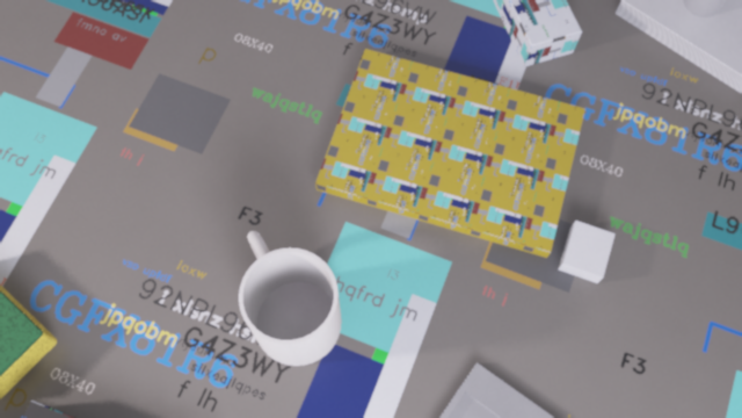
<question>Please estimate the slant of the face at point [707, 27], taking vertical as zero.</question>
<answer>90°</answer>
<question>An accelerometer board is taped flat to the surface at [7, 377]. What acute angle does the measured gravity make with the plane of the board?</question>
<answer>1°</answer>
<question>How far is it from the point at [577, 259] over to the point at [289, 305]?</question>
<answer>26 centimeters</answer>
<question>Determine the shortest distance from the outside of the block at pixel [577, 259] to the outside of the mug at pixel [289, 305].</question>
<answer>20 centimeters</answer>
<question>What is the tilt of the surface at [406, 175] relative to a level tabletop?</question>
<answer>0°</answer>
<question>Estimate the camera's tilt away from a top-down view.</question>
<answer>22°</answer>
